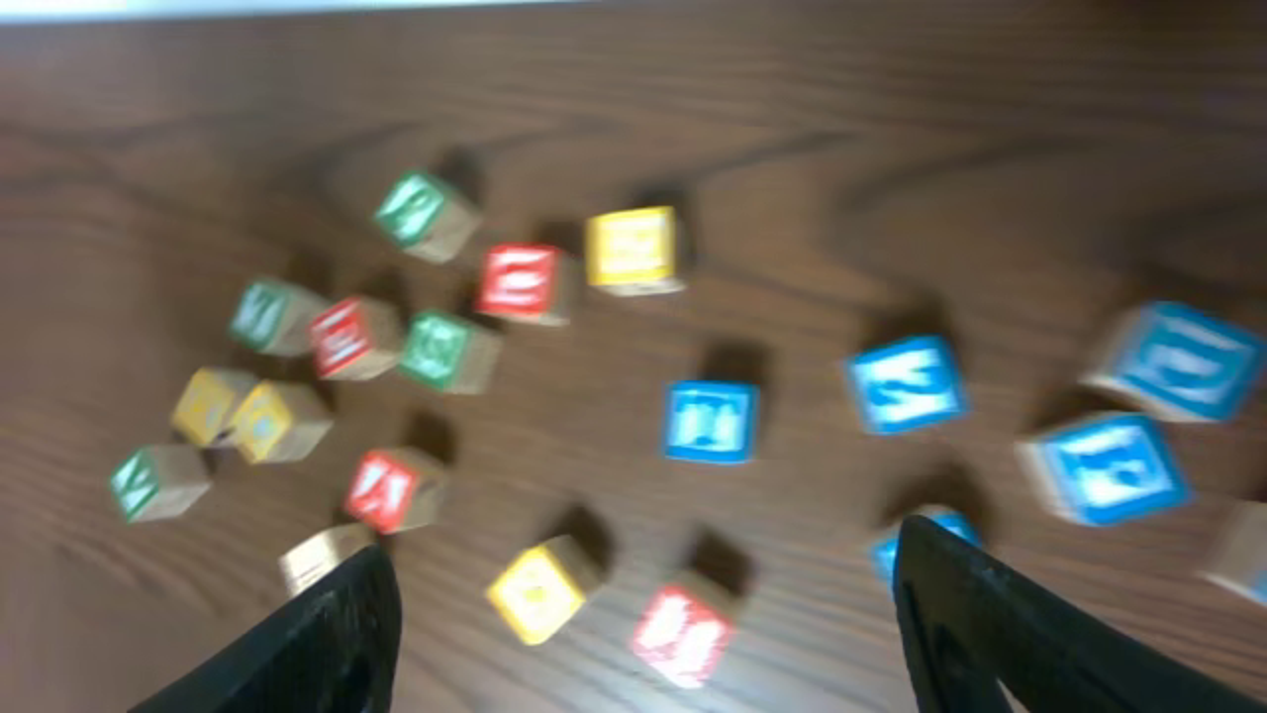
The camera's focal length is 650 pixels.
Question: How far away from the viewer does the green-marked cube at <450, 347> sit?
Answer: 29.1 cm

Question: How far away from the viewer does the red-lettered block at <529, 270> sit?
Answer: 28.3 cm

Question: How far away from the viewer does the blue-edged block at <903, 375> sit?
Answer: 23.1 cm

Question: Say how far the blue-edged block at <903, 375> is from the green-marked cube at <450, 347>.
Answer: 19.0 cm

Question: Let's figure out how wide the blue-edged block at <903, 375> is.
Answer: 3.5 cm

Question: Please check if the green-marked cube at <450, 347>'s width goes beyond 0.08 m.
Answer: no

